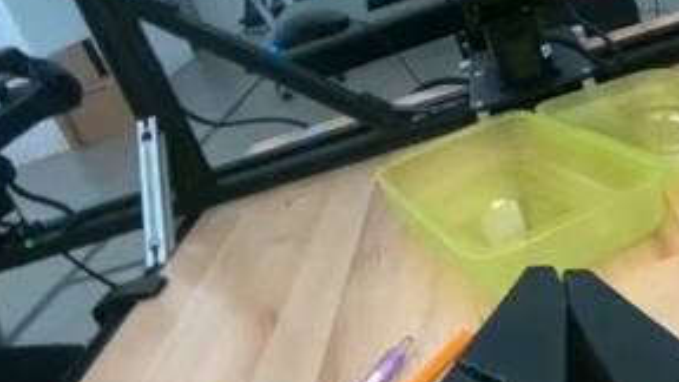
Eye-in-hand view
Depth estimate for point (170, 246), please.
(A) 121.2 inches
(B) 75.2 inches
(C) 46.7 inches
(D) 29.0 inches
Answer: D
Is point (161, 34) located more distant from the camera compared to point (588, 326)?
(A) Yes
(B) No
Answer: A
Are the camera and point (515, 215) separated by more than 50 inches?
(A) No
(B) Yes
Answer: A
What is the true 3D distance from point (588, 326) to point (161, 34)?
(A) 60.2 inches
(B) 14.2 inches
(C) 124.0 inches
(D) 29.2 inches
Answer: D
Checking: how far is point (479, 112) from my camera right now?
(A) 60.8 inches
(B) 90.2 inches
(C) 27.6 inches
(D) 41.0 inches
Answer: C
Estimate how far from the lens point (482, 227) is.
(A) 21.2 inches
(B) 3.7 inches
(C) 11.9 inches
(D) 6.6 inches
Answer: A
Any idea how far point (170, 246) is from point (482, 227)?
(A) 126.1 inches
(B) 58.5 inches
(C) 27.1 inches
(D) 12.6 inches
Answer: D
